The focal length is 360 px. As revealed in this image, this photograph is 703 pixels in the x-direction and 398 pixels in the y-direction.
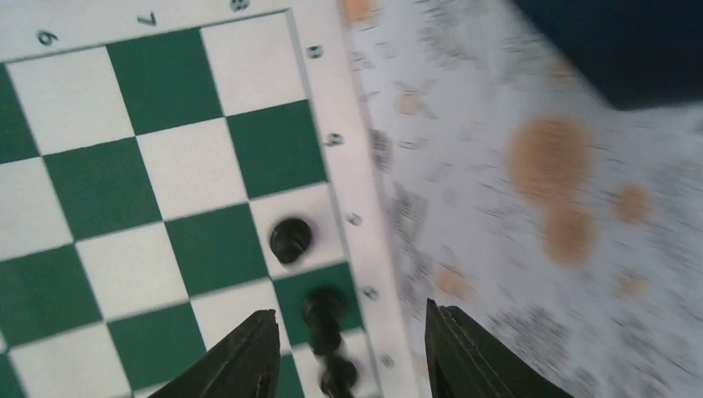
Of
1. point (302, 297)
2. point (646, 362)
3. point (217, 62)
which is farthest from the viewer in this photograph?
point (646, 362)

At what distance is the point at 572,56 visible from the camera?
163mm

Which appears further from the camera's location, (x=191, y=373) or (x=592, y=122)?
(x=592, y=122)

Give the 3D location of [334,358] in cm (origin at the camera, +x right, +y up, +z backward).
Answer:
(-0.9, -7.5, -17.0)

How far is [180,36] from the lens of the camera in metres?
0.143

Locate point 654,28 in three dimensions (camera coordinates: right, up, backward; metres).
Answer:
(0.107, 0.061, -0.125)

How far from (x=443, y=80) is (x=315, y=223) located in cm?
8.8

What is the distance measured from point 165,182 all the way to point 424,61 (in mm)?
125

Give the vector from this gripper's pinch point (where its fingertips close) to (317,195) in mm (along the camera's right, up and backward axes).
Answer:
(-18, 37, -66)

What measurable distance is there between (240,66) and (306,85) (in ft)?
0.092

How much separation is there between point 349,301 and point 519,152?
11.0 centimetres

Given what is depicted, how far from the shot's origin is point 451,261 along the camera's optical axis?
17.7 centimetres

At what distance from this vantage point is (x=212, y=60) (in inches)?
5.76

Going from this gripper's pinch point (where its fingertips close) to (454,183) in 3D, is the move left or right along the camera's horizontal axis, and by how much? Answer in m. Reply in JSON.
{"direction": "right", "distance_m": 0.047}

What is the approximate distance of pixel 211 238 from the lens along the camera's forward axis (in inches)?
6.17

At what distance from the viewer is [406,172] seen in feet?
0.547

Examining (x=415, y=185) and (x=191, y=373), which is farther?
(x=415, y=185)

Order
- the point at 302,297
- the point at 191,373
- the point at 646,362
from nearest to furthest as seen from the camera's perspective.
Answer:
1. the point at 191,373
2. the point at 302,297
3. the point at 646,362

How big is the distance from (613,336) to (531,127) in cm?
13.0

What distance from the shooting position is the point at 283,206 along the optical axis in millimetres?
160

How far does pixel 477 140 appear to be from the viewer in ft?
0.557

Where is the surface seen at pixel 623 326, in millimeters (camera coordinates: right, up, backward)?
(153, -70, -199)

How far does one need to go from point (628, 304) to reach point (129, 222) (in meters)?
0.259

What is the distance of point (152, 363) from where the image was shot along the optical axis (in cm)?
16.1

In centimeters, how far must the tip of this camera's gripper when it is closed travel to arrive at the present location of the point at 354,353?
9.0

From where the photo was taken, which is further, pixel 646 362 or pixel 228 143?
pixel 646 362

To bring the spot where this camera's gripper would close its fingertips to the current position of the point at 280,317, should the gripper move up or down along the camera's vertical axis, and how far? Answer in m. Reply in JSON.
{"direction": "down", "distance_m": 0.020}
